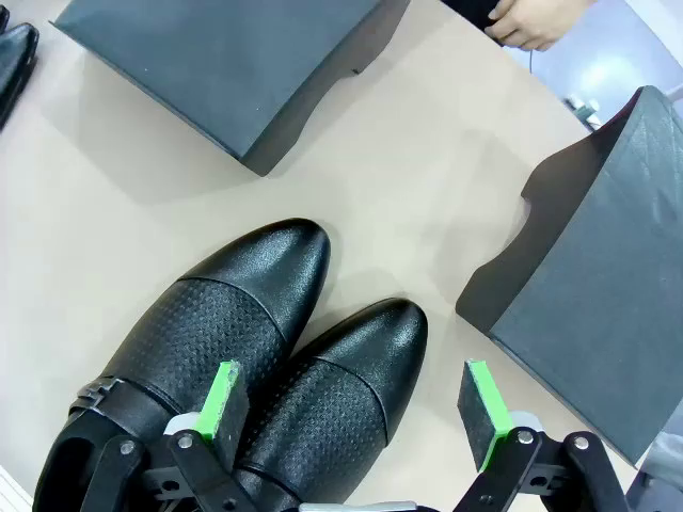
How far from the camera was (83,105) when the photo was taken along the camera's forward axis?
0.814 feet

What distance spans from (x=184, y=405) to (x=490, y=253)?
0.785 feet

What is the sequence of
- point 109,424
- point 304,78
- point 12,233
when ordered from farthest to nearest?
point 12,233 → point 304,78 → point 109,424

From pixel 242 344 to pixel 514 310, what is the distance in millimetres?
158

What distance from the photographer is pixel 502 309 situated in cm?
21.9

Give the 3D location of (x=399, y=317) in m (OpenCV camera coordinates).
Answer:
(0.035, 0.033, 0.232)

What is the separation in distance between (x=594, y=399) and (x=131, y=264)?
0.339 m

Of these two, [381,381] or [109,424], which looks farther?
[381,381]

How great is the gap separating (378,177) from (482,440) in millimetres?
214

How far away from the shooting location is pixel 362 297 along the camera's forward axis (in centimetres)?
26.5

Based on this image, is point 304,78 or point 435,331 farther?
point 435,331

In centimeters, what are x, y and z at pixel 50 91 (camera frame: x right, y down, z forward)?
(-25.6, -15.1, 24.4)

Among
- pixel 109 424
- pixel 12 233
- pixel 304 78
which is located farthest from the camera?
pixel 12 233

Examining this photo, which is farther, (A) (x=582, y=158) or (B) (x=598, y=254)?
(A) (x=582, y=158)

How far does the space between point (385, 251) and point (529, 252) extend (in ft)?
0.330

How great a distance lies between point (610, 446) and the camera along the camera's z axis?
0.226 m

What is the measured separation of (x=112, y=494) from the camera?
0.066 metres

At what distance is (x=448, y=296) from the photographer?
277 mm

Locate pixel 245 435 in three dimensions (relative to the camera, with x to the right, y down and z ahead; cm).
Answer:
(-5.0, 8.9, 18.2)

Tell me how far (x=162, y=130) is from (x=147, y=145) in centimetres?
1.6

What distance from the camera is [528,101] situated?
32.2 cm

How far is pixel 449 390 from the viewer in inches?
10.48

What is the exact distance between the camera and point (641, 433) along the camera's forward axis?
8.84 inches
